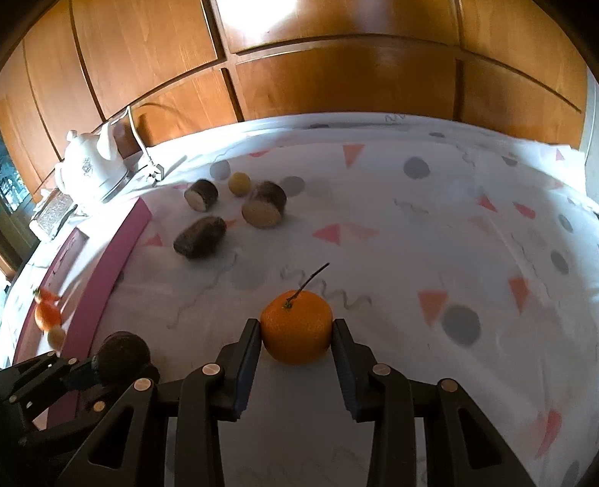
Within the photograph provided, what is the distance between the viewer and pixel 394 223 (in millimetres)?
186

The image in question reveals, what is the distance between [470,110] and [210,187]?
0.426 metres

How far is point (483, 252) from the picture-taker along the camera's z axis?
0.149 m

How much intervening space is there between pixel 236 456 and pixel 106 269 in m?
0.201

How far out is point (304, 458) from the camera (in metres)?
0.080

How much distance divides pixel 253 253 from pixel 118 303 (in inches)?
5.53

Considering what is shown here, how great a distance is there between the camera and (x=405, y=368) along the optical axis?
0.348 ft

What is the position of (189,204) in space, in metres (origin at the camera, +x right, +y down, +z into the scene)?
(-0.125, -0.047, 0.243)

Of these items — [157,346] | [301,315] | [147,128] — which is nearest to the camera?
[301,315]

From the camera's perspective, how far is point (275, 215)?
0.194 metres

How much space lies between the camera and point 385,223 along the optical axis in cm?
18.8

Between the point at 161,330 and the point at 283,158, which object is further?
the point at 283,158

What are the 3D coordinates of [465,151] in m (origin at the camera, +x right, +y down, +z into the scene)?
(0.189, -0.109, 0.204)

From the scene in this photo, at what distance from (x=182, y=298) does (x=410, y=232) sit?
0.189m

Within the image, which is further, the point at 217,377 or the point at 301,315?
the point at 301,315

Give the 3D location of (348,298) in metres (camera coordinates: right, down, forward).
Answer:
(0.031, 0.035, 0.145)

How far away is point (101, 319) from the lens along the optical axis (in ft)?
0.502

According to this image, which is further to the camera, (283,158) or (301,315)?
(283,158)

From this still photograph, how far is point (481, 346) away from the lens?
10.1 centimetres

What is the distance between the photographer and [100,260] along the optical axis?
164 mm

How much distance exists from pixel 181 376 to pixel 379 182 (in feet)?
0.784

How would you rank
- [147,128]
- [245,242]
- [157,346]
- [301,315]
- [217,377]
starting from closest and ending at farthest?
[217,377], [301,315], [157,346], [245,242], [147,128]
